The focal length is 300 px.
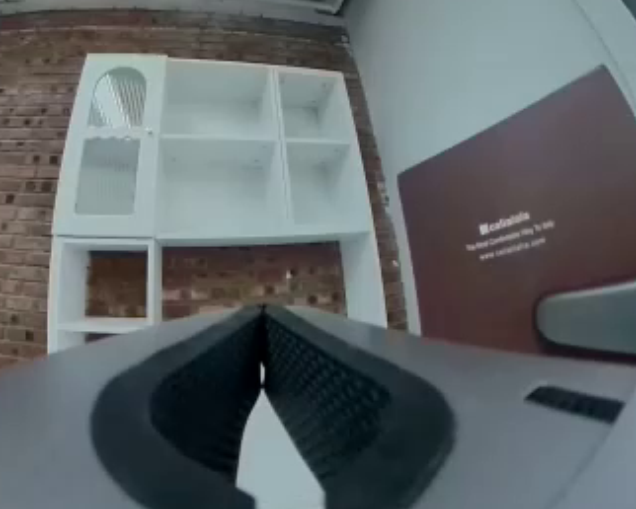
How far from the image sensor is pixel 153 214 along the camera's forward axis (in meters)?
0.745

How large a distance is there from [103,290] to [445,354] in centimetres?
118.4

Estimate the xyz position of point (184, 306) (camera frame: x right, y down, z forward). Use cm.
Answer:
(-47.5, 21.2, 105.7)

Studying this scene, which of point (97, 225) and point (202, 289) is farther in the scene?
point (202, 289)

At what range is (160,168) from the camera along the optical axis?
2.782 ft

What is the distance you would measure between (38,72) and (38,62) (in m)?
0.070

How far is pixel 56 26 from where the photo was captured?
33.44 inches

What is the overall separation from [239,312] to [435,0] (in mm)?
1411

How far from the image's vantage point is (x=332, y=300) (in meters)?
1.282

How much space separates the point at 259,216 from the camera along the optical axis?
3.717ft

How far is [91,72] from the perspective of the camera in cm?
67.8

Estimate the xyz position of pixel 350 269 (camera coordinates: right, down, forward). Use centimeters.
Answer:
(12.4, 5.8, 118.9)

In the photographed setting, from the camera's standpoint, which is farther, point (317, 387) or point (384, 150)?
point (384, 150)

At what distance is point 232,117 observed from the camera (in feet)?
3.540

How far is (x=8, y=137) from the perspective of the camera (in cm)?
79.0

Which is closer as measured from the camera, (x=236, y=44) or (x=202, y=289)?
(x=202, y=289)

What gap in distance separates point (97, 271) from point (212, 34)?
50.46 inches

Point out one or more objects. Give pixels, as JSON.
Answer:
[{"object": "book", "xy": [542, 223]}]
